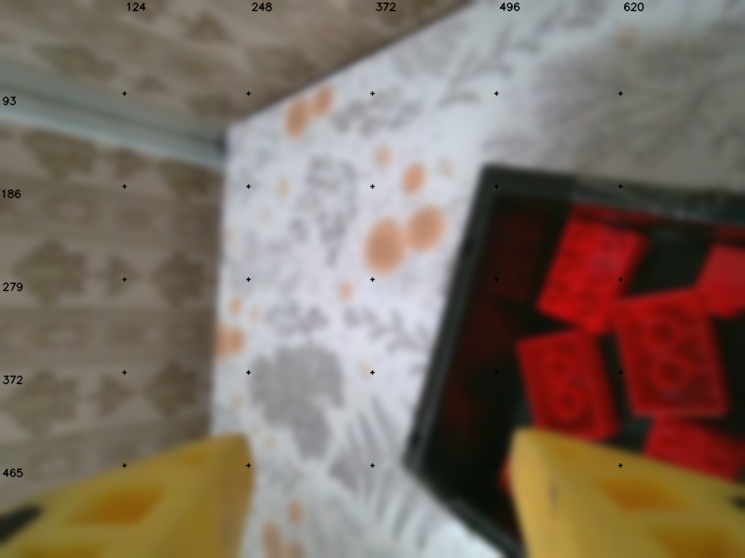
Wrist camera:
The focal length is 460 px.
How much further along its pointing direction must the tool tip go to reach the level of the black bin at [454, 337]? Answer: 0.094 m.
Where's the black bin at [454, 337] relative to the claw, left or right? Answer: Right.
